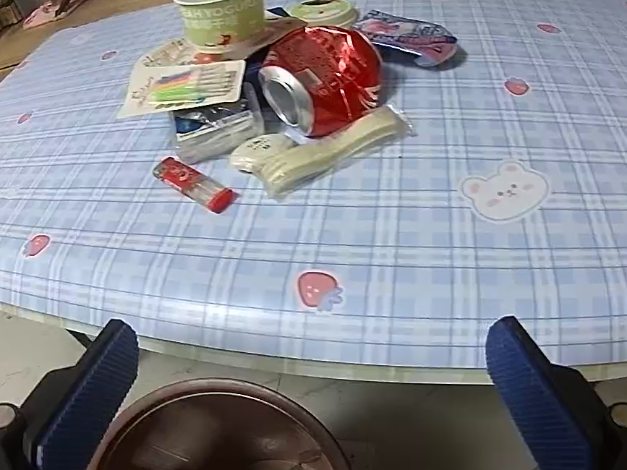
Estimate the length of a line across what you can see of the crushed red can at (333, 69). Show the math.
Physical span ≈ 10.4 cm
Endpoints: (271, 107), (373, 46)
Span in the image = sqrt((373 - 271)^2 + (107 - 46)^2) = 119 px
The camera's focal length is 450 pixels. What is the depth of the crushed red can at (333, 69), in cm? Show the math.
Distance = focal length * physical span / span in the image = 450 * 10.4 / 119 = 39.3 cm
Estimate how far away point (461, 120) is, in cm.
36.3
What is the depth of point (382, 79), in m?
0.425
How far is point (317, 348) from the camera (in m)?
0.258
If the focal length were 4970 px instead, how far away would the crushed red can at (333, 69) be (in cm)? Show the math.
Distance = focal length * physical span / span in the image = 4970 * 10.4 / 119 = 434.4 cm
